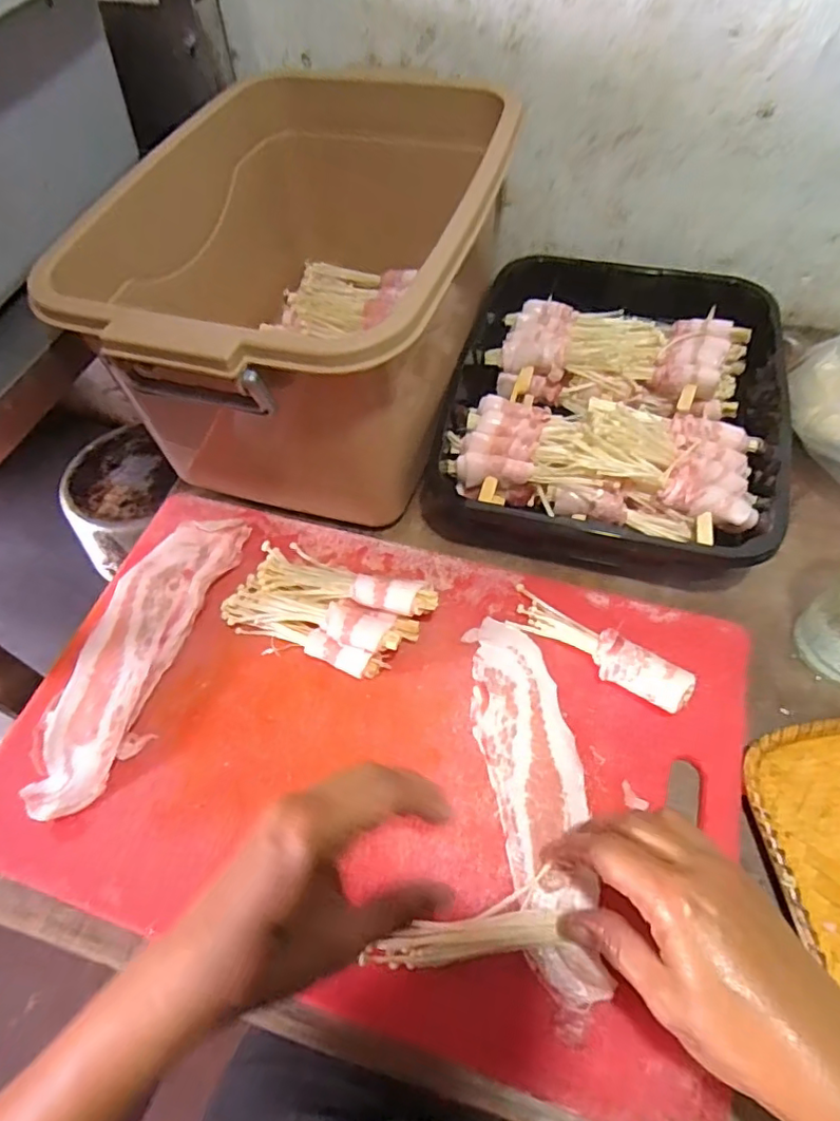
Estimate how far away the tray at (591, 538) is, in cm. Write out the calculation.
Edge pixels: (435, 436), (792, 434)
Physical span ≈ 28.3 cm
Apparent span = √((792 − 435)² + (436 − 434)²) = 357 px
Focal length ≈ 600 px
Distance = focal length × physical span / apparent span = 600 × 28.3 / 357 = 47.6 cm
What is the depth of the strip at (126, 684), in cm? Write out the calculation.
Edge pixels: (205, 522), (47, 822)
Physical span ≈ 22.7 cm
Apparent span = √((205 − 47)² + (822 − 522)²) = 339 px
Distance = focal length × physical span / apparent span = 600 × 22.7 / 339 = 40.2 cm
